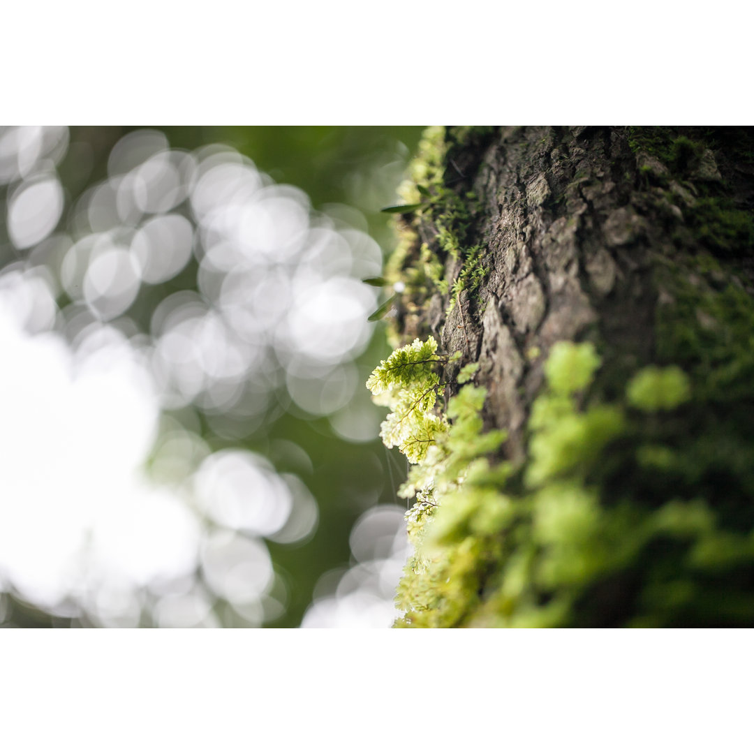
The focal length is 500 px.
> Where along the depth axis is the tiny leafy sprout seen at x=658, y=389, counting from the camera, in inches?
6.7 inches
